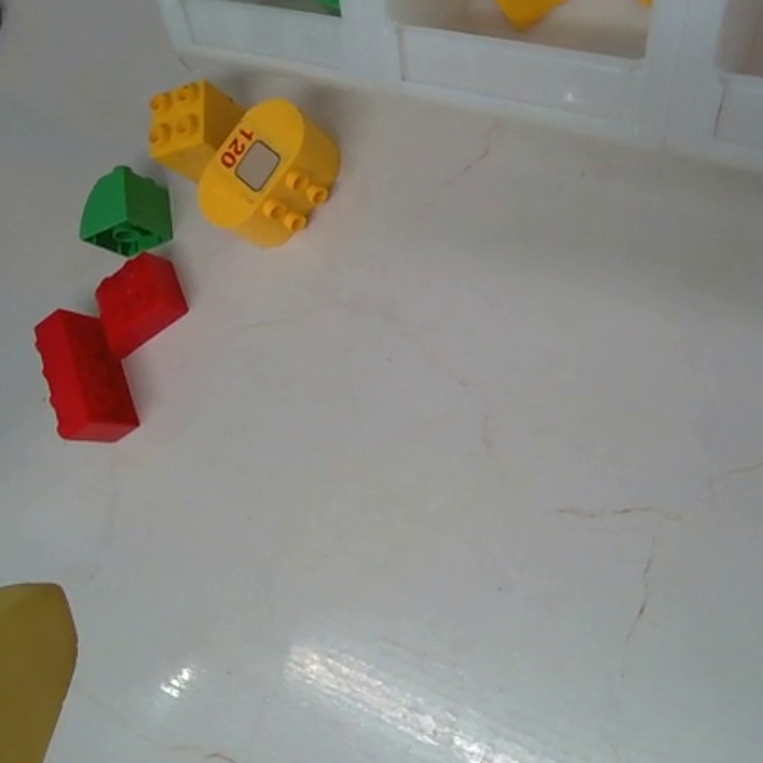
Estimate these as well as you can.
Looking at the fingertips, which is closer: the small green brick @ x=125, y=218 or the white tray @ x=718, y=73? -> The white tray.
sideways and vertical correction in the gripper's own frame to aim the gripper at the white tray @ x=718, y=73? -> Right 9.1 cm / up 5.5 cm.
